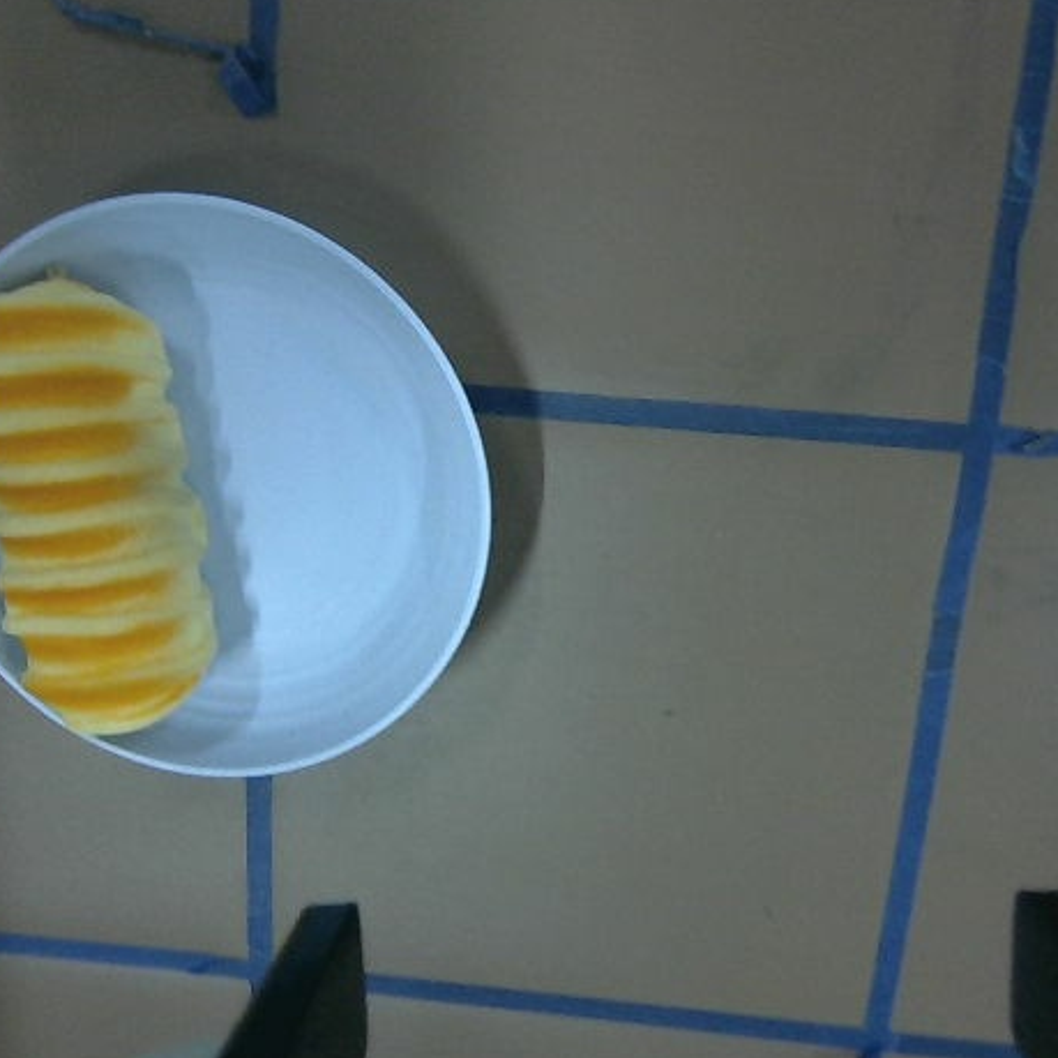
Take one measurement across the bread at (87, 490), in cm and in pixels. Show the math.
True span ≈ 15.1 cm
Opposite edges: (45, 280), (135, 730)
Span in the image = √((135 − 45)² + (730 − 280)²) = 459 px
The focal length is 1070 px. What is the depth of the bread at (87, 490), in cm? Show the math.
Depth = focal length × true span ÷ span in the image = 1070 × 15.1 ÷ 459 = 35.2 cm
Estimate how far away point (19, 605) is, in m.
0.355
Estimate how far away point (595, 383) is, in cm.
36.4
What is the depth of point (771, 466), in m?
0.366
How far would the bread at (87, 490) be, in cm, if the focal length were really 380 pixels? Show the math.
Depth = focal length × true span ÷ span in the image = 380 × 15.1 ÷ 459 = 12.5 cm
